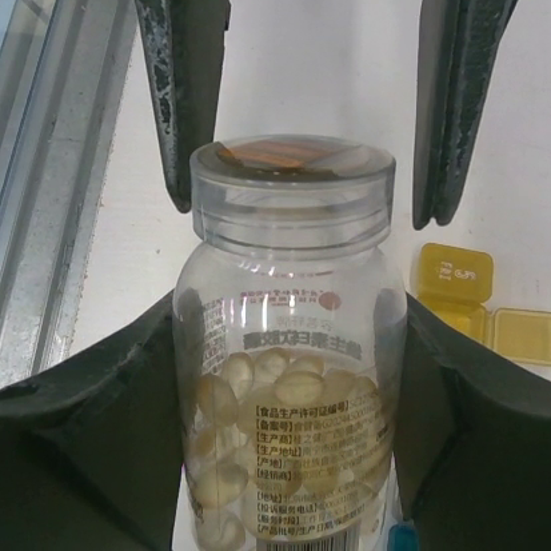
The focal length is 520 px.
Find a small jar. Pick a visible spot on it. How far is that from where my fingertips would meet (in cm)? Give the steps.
Where the fingertips would meet: at (290, 296), depth ≈ 14.9 cm
Small jar: at (288, 303), depth ≈ 9.1 cm
Ahead = object depth − fingertip depth = 9.1 − 14.9 = -5.8 cm
Right of the fingertips ≈ 0.0 cm
Down from the fingertips ≈ -0.6 cm
Straight-line distance = √(ahead² + right² + down²) = √((-5.8)² + 0.0² + (-0.6)²) = 5.8 cm
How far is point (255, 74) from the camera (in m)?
0.350
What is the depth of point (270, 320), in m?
0.092
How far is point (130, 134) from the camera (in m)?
0.331
